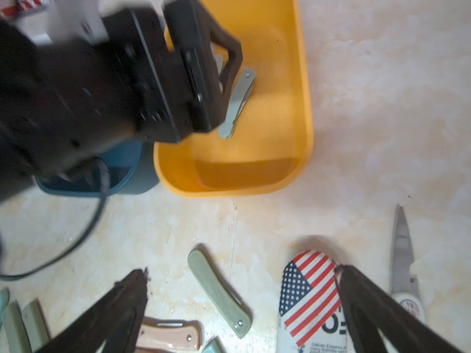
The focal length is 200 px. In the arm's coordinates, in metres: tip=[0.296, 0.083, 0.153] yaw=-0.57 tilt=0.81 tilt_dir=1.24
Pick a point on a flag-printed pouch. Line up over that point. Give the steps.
Flag-printed pouch: at (312, 331)
Spot straight below the gripper: (272, 259)
Error right in the picture ~ 0.035 m
Error up in the picture ~ -0.051 m
Picture right, in the arm's axes = (cos(yaw), sin(yaw)) = (cos(-0.57), sin(-0.57)) = (0.842, -0.540)
Picture up, in the arm's axes = (-sin(yaw), cos(yaw)) = (0.540, 0.842)
Move = error right * picture right + error up * picture up = 0.035 * (0.842, -0.540) + (-0.051) * (0.540, 0.842) = (0.002, -0.062) m
New position = tip + move = (0.296, 0.083) + (0.002, -0.062) = (0.298, 0.021) m
Length of the move = sqrt(0.002**2 + (-0.062)**2) = 0.062 m
Lined up before the move (within 0.02 m)? 0.062 >= 0.02, so no
